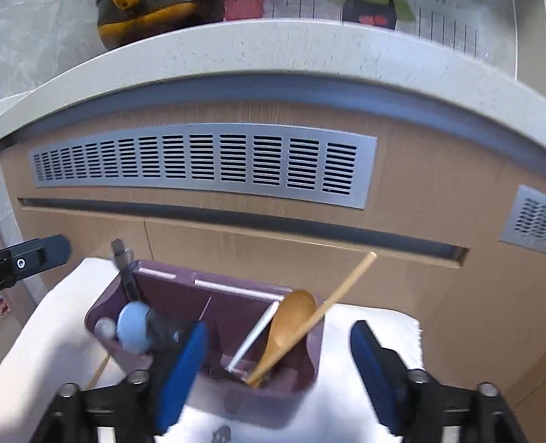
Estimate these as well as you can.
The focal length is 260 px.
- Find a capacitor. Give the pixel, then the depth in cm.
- Not found.
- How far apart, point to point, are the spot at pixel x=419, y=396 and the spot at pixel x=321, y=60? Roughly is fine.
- 24 centimeters.
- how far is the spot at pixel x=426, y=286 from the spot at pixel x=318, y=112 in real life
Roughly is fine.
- 25 centimeters.
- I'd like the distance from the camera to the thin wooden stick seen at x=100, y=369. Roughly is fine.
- 22 centimeters.
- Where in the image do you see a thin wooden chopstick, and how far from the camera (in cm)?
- x=347, y=283, 17 centimeters
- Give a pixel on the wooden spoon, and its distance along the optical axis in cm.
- x=290, y=324, 19 centimeters
